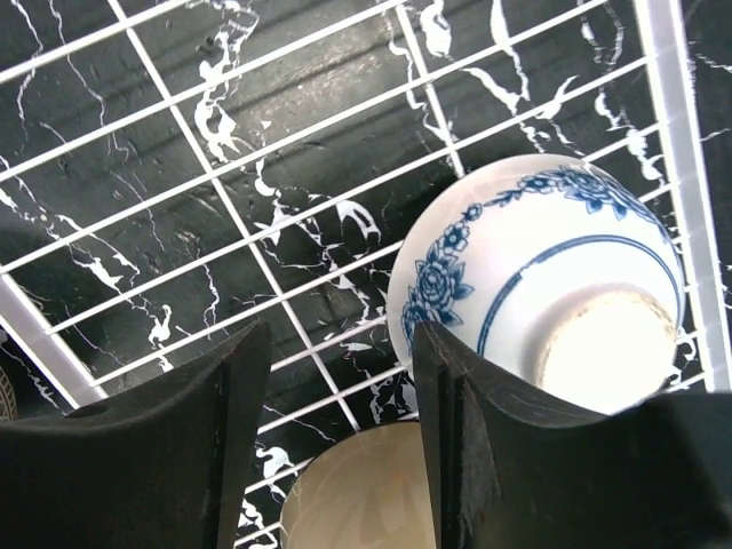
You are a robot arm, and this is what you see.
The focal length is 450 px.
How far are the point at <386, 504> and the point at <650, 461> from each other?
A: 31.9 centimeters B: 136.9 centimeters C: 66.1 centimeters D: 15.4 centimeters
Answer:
D
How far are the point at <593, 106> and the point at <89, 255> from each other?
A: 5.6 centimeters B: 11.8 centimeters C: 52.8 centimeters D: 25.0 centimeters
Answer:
D
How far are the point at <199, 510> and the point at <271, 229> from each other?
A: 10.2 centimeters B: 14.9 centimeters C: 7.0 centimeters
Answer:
B
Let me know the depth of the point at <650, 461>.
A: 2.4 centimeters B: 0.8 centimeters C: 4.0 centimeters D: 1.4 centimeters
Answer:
C
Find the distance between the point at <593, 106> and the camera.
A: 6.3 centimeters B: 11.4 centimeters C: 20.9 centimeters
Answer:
C
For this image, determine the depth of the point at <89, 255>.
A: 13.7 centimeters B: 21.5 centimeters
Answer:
B
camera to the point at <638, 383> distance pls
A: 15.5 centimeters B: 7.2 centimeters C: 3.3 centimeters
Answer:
A
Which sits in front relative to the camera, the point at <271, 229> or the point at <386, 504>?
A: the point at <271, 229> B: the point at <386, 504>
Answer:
B
